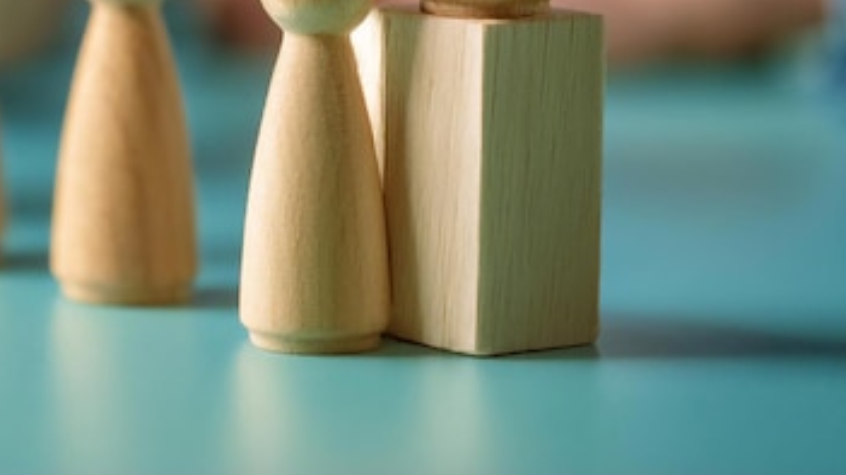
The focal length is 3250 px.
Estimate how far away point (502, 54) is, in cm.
42.6
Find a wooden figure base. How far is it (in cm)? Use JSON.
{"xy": [488, 174], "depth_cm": 42.5}
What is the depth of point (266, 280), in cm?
43.0
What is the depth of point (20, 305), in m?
0.462
